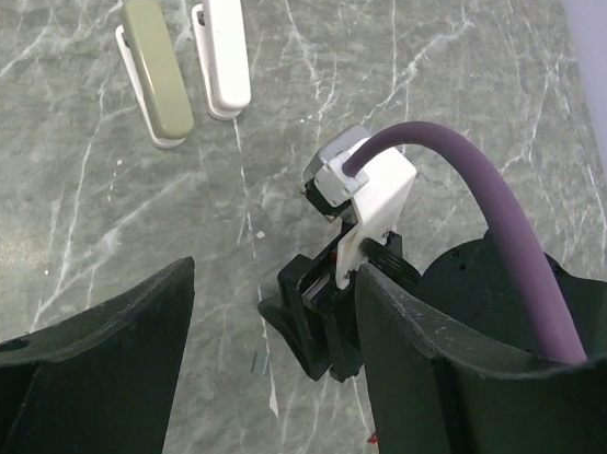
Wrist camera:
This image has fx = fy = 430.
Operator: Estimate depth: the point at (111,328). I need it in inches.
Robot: 3.3
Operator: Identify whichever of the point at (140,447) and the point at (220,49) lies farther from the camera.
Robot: point at (220,49)
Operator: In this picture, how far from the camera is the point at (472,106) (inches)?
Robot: 21.2
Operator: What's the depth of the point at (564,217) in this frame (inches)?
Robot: 23.5
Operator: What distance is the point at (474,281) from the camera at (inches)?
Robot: 6.7
